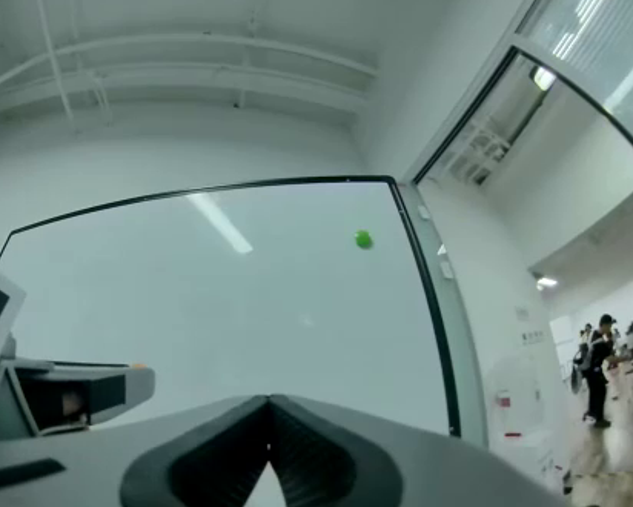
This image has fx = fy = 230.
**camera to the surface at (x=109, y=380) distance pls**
Around 8.6 centimeters.

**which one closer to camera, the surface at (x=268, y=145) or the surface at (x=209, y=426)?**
The surface at (x=209, y=426).

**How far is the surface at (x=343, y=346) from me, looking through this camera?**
Around 31.5 centimeters.

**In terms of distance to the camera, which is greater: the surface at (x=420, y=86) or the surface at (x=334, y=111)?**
The surface at (x=334, y=111).

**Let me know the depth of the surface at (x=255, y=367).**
Around 28.8 centimeters.

